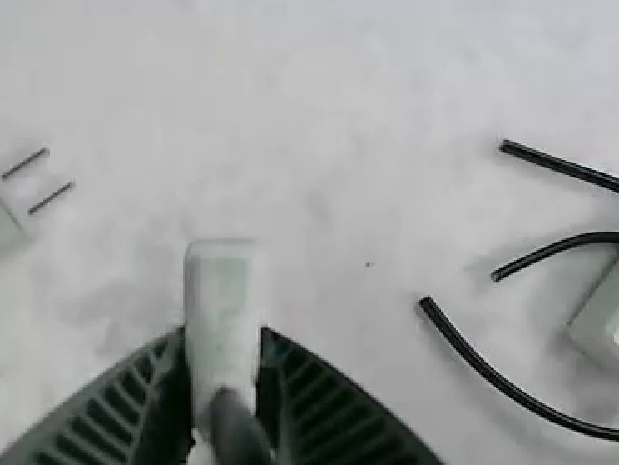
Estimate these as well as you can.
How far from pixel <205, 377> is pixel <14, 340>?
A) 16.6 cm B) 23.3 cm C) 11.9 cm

C

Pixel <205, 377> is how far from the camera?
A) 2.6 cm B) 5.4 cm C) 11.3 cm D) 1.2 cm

C

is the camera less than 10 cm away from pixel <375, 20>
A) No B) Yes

A

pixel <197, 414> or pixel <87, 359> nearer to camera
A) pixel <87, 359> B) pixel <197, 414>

B

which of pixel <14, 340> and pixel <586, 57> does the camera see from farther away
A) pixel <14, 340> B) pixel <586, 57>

B

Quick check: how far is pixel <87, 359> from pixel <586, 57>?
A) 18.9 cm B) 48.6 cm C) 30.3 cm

A

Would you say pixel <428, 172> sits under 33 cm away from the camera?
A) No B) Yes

B

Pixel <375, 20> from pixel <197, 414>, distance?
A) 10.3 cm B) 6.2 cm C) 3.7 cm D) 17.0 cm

D

